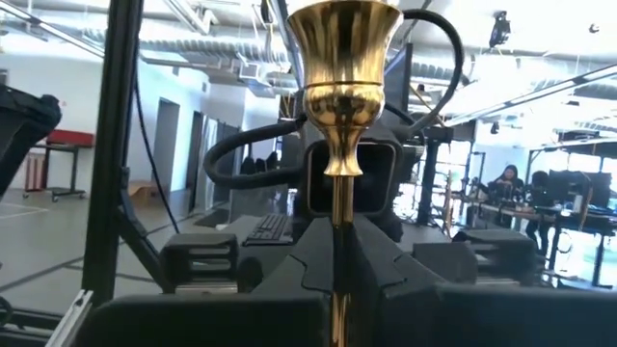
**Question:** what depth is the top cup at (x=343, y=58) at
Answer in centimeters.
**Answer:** 8.8cm.

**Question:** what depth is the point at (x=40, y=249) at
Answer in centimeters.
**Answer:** 304.5cm.

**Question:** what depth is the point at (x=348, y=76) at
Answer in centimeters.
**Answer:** 8.9cm.

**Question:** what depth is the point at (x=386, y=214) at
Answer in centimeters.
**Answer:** 17.1cm.

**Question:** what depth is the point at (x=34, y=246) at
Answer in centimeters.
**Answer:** 310.6cm.

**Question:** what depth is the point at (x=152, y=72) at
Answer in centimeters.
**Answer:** 504.0cm.

